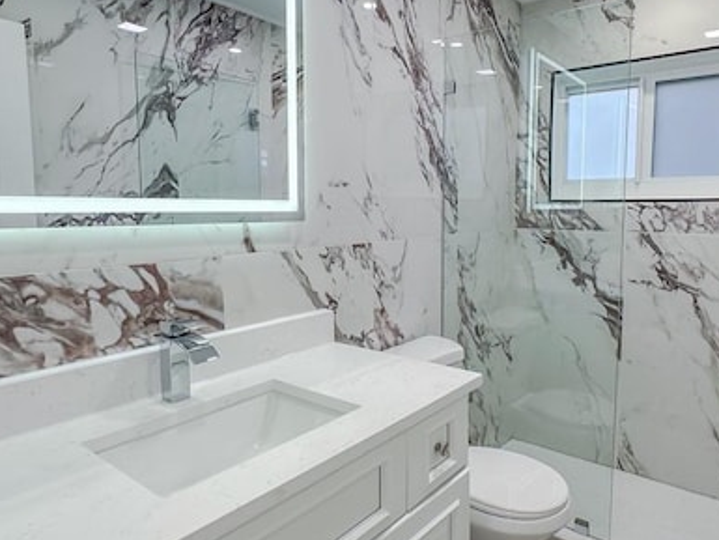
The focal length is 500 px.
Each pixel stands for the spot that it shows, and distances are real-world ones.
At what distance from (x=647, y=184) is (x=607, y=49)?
0.64 meters

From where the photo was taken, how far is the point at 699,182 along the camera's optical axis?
6.64ft

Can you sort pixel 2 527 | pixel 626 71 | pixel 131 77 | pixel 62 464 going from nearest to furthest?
1. pixel 2 527
2. pixel 62 464
3. pixel 131 77
4. pixel 626 71

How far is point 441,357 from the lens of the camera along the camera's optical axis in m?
1.74

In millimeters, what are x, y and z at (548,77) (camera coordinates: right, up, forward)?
(840, 852, 2113)

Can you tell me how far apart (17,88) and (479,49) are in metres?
1.71

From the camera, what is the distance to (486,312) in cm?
223

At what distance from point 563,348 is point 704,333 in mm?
586

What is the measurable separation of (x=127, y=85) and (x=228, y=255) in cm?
44

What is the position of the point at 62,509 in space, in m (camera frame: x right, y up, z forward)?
(-0.41, -0.33, 0.76)

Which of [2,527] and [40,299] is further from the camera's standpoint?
[40,299]

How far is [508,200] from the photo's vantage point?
2.27 metres

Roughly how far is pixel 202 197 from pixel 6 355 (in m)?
0.50

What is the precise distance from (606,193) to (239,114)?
4.84 ft

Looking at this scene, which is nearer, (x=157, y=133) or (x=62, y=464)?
(x=62, y=464)

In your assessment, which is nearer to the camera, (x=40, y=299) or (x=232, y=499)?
(x=232, y=499)

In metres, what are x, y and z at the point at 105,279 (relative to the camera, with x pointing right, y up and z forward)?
(-0.52, -0.02, 1.11)

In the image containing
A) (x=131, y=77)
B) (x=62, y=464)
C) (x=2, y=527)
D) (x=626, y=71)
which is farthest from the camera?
(x=626, y=71)

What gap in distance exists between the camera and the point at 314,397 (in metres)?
1.17

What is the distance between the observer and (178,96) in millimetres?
1226

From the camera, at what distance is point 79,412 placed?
1072mm

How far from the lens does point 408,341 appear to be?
1868 mm

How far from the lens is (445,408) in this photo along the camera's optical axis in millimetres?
1133
